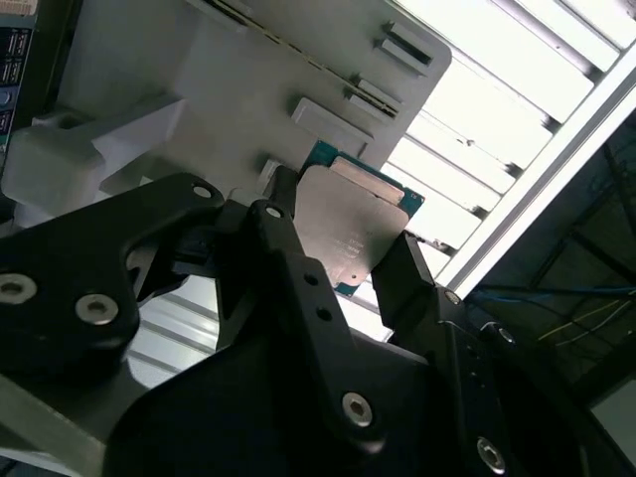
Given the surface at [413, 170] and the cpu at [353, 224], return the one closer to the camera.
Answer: The nearer one is the cpu at [353, 224].
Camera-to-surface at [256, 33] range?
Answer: 0.247 m from the camera.
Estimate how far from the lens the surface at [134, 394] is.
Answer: 0.061 m from the camera.
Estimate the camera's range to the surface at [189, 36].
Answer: Looks like 0.247 m.
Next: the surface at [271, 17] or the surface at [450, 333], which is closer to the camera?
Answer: I'd say the surface at [450, 333].
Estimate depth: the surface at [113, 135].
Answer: Looks like 0.175 m.
